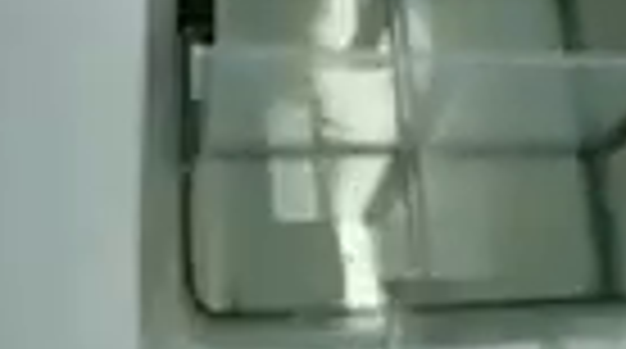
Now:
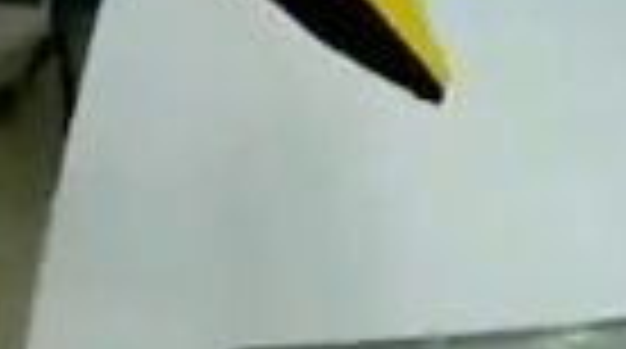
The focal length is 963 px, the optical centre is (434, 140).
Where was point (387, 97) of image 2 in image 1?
out of view
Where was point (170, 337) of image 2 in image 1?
out of view
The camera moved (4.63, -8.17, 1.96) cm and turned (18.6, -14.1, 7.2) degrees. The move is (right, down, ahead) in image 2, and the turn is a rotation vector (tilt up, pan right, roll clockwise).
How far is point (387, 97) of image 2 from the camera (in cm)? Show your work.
In image 1: out of view, so can't triangulate
Estimated depth ≈ 36.3 cm
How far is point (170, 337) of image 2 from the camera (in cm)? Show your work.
In image 1: out of view, so can't triangulate
Estimated depth ≈ 29.5 cm
